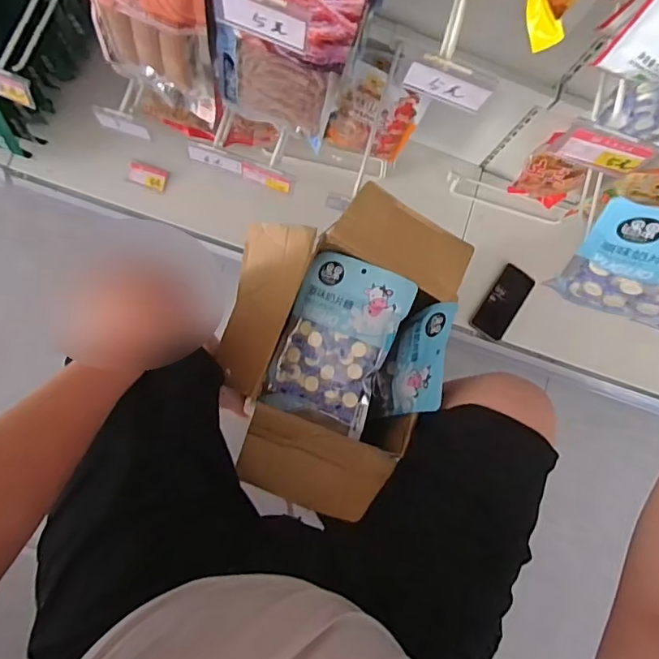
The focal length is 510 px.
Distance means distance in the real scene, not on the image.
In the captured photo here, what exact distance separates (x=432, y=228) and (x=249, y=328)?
0.956 ft

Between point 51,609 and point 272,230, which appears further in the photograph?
point 272,230

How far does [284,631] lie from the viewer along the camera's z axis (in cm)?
39.5

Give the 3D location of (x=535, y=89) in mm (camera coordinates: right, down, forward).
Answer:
(337, -391, 840)

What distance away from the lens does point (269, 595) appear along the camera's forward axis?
0.45 m

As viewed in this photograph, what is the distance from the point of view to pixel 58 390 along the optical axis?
0.43 m

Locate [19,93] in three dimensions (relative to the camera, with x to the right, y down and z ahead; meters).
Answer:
(-0.412, -0.313, 0.697)

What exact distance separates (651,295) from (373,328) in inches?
13.03

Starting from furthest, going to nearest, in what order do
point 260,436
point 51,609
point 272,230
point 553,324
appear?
1. point 553,324
2. point 272,230
3. point 260,436
4. point 51,609

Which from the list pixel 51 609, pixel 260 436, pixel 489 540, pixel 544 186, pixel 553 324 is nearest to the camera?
pixel 51 609

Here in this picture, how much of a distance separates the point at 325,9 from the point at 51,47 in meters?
0.67

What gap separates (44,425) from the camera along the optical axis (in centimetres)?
40.0

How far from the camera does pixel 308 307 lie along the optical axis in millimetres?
736

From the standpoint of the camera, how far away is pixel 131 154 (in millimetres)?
1061

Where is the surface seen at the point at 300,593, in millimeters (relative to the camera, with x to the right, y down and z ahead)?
(-26, 239, 455)

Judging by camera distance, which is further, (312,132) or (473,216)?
(473,216)

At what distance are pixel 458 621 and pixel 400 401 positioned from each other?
284 mm

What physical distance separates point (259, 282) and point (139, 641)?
44.7 cm

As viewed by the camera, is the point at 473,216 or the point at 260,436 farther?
the point at 473,216

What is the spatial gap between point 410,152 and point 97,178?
642mm

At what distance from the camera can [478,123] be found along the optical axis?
963 mm

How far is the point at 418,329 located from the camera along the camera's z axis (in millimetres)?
740

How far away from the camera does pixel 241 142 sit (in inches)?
38.48
